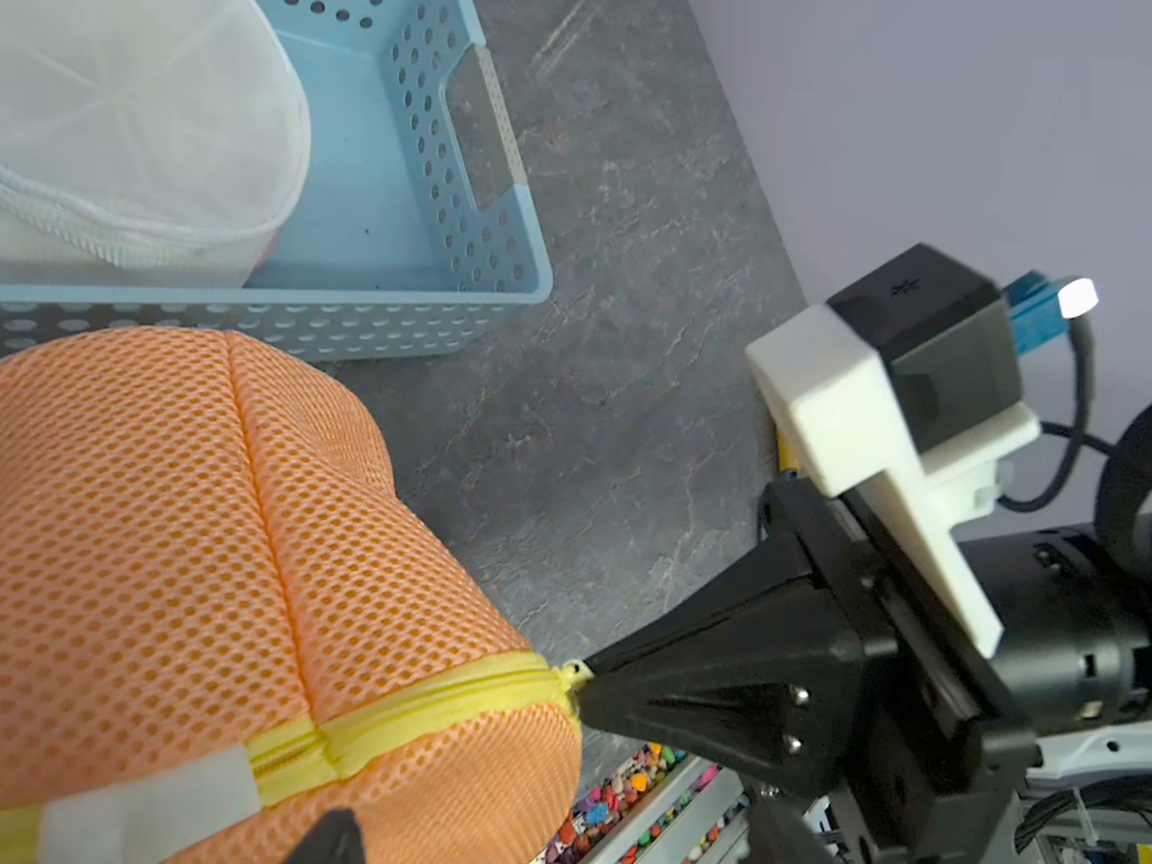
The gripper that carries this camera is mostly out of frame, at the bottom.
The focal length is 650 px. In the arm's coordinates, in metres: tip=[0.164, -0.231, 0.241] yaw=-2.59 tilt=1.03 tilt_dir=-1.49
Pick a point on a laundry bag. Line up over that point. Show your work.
Laundry bag: at (119, 604)
Where the gripper would land: (391, 819)
Error right in the picture ≈ -0.055 m
Error up in the picture ≈ 0.037 m
Picture right, in the arm's axes = (cos(yaw), sin(yaw)) = (cos(-2.59), sin(-2.59)) = (-0.852, -0.524)
Picture up, in the arm's axes = (-sin(yaw), cos(yaw)) = (0.524, -0.852)
Move = error right * picture right + error up * picture up = -0.055 * (-0.852, -0.524) + 0.037 * (0.524, -0.852) = (0.066, -0.003) m
Goal = tip + move = (0.164, -0.231) + (0.066, -0.003) = (0.230, -0.234) m
Length of the move = sqrt(0.066^2 + (-0.003)^2) = 0.066 m
Lined up before the move (within 0.02 m)? 0.066 >= 0.02, so no
